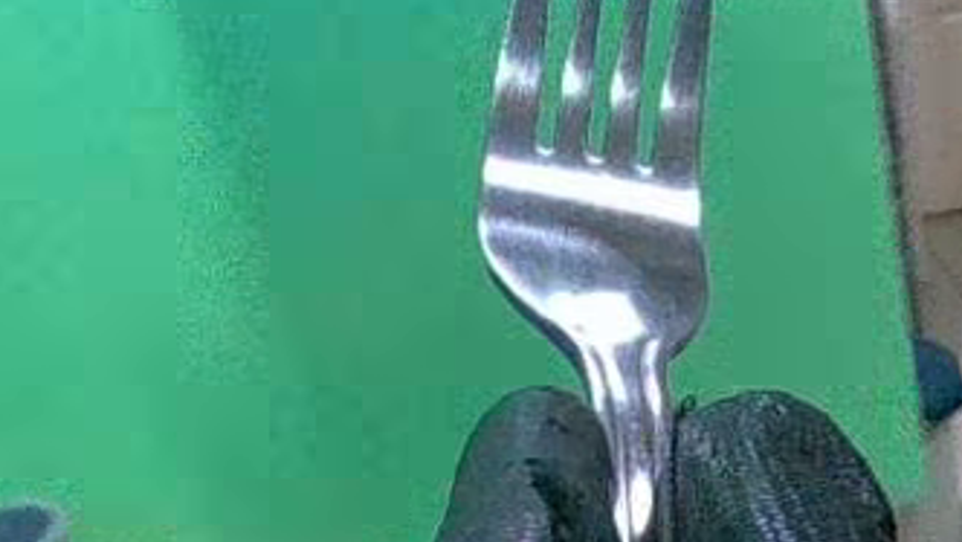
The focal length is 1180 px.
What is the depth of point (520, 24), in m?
0.129
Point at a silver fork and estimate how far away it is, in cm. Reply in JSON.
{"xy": [589, 221], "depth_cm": 12.1}
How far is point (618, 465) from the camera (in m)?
0.097
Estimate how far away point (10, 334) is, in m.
0.447
